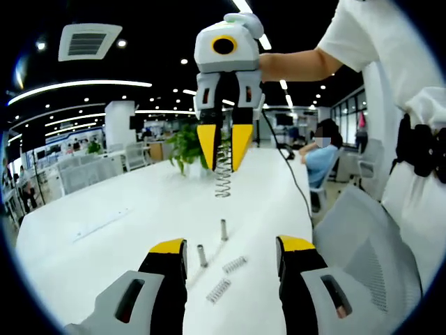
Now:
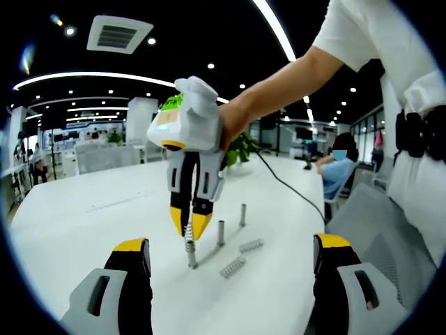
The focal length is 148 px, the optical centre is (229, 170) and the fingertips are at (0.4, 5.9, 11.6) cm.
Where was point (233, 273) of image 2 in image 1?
[220, 296]
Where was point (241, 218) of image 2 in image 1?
[222, 233]
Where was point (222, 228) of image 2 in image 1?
[202, 252]
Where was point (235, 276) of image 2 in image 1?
[221, 298]
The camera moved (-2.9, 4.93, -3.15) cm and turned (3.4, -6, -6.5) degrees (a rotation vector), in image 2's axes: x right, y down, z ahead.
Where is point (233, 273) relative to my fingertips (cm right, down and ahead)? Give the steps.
In image 1: (220, 296)
Lens distortion: too large to triangulate
Depth by eye ≈ 20.3 cm
Right of the camera ≈ 0.8 cm
Down from the camera ≈ 17.2 cm
Offset = (right, down, depth) - fingertips = (0.8, 17.2, 20.3) - (0.4, 5.9, 11.6) = (0.4, 11.3, 8.7) cm
Between the fingers? no
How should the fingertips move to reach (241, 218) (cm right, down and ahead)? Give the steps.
In image 1: (222, 233)
Lens distortion: too large to triangulate
Depth by eye ≈ 35.1 cm
Right of the camera ≈ 3.1 cm
Down from the camera ≈ 11.7 cm
Offset = (right, down, depth) - fingertips = (3.1, 11.7, 35.1) - (0.4, 5.9, 11.6) = (2.7, 5.8, 23.5) cm
Between the fingers? no
